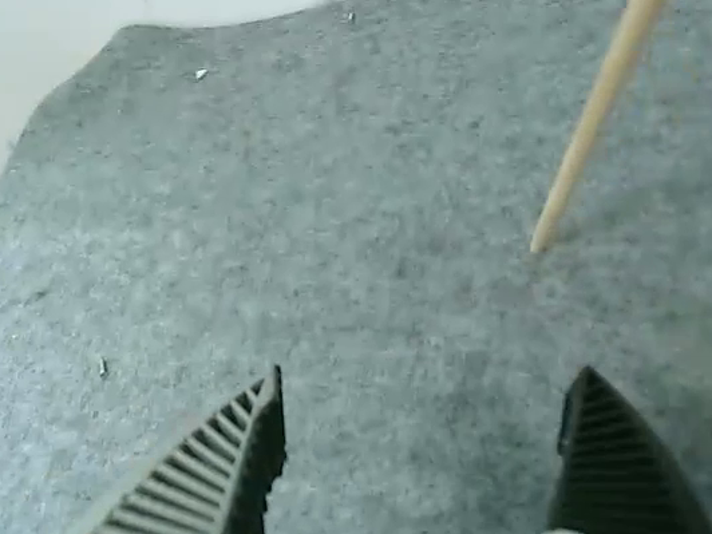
[request] Is it the case that the spot at pixel 143,304 is closer to the camera than the spot at pixel 410,3? Write 1 for yes and 0 for no.
[reply] 1
[request] At what distance from the camera does the spot at pixel 182,490 appear?
[reply] 3.6 inches
[request] Distance of the spot at pixel 544,180 from the lens?
[reply] 9.1 inches
[request] Could you estimate how far the spot at pixel 333,271 is from the camera?
[reply] 9.2 inches
[request] For this image, determine the depth of the spot at pixel 238,220.
[reply] 10.2 inches
[request] For this image, determine the depth of the spot at pixel 178,329.
[reply] 9.3 inches
[request] Now find how far the spot at pixel 333,271 is from the spot at pixel 178,329.
[reply] 2.6 inches
